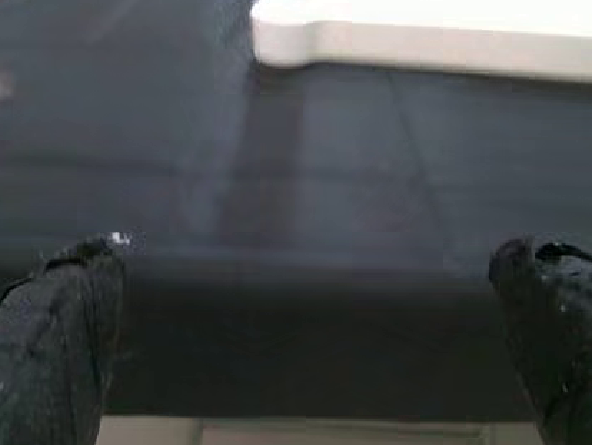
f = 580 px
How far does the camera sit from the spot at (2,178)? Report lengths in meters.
0.304 m
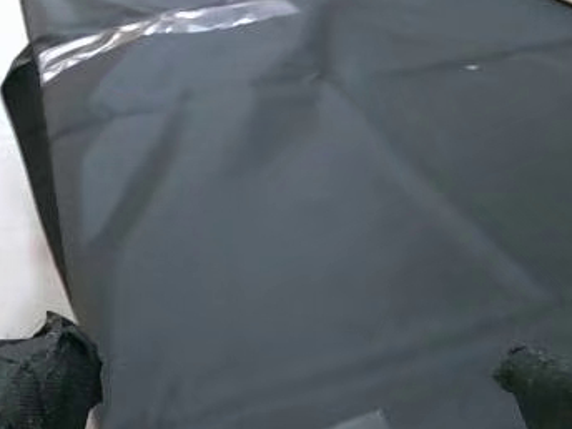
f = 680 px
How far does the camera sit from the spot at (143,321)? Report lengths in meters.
0.236 m
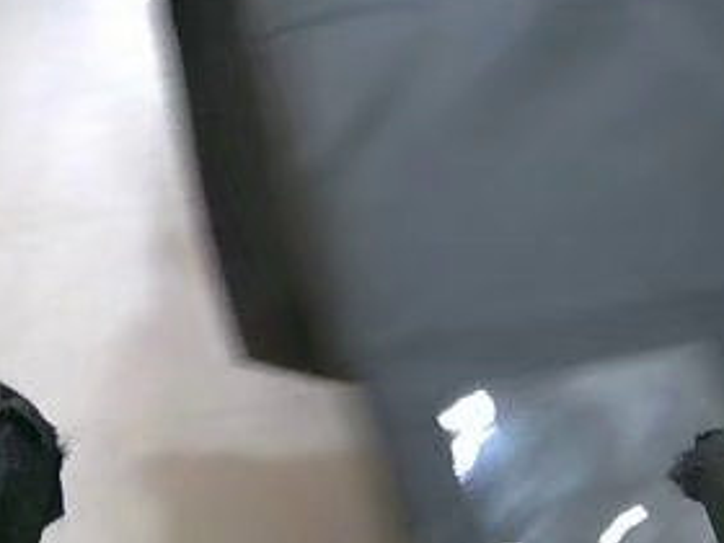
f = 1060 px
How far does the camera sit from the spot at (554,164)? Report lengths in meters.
0.331 m
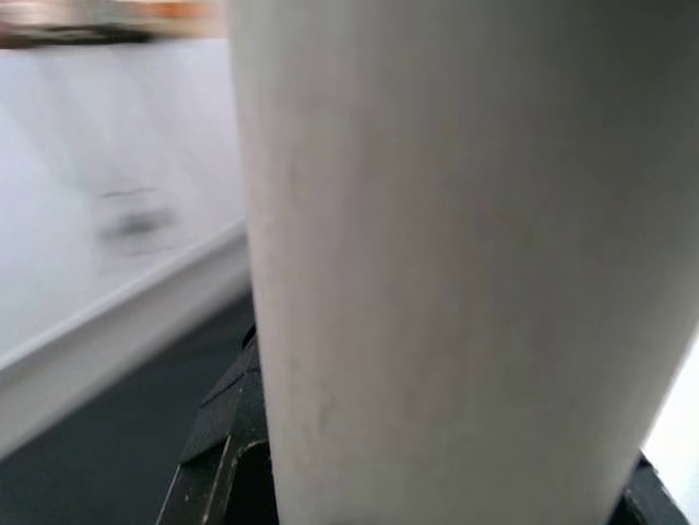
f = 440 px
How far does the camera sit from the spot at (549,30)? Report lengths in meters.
0.041 m
